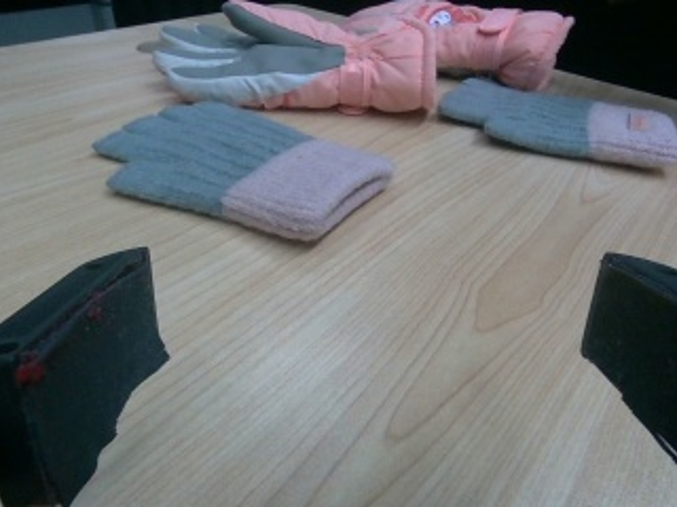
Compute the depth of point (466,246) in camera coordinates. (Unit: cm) Roughly 21.5 centimeters
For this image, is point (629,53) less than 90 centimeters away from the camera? Yes
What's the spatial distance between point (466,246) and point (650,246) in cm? Roughly 9.4 centimeters
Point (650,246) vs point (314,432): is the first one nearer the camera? No
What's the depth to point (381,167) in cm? Roughly 24.1 centimeters
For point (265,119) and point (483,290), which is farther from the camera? Point (265,119)
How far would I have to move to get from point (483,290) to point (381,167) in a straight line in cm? Roughly 8.6 centimeters
